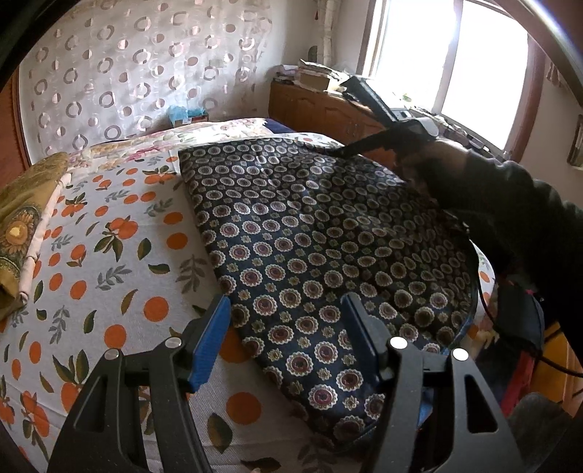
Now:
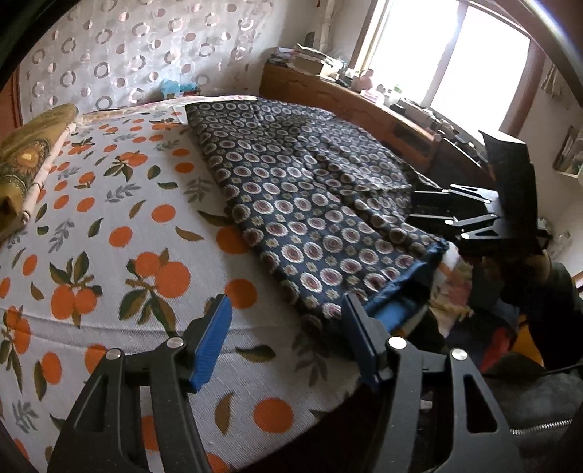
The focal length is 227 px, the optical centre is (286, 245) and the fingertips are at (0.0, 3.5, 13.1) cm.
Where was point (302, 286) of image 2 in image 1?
[310, 405]
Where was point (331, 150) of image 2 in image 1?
[346, 195]
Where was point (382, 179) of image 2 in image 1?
[404, 226]
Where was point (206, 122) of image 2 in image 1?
[199, 176]
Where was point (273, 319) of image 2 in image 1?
[277, 433]
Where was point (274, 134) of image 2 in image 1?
[279, 182]
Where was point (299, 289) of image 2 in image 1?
[307, 408]
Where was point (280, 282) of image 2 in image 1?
[285, 399]
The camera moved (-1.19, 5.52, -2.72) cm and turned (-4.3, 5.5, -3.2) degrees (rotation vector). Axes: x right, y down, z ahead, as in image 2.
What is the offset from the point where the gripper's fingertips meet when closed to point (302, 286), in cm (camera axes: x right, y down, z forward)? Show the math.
Same point in image 1: (310, 405)
Lens distortion: too large to triangulate
Estimated depth ~ 13.4 cm
Right of the camera = (x - centre x) * depth / focal length = (302 - 286) * 13.4 / 227 = 0.9 cm
Down from the camera = (y - centre y) * depth / focal length = (286 - 245) * 13.4 / 227 = 2.4 cm
Offset = (right, down, depth) - fingertips = (0.9, 2.4, 13.4) - (0.0, 3.5, 13.1) = (0.9, -1.1, 0.3) cm
Between the fingers? maybe
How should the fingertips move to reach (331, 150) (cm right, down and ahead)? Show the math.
Same point in image 1: (346, 195)
Lens distortion: too large to triangulate
Estimated depth ~ 28.6 cm
Right of the camera ~ 6.2 cm
Down from the camera ~ -13.0 cm
Offset = (right, down, depth) - fingertips = (6.2, -13.0, 28.6) - (0.0, 3.5, 13.1) = (6.2, -16.5, 15.5) cm
Between the fingers? no
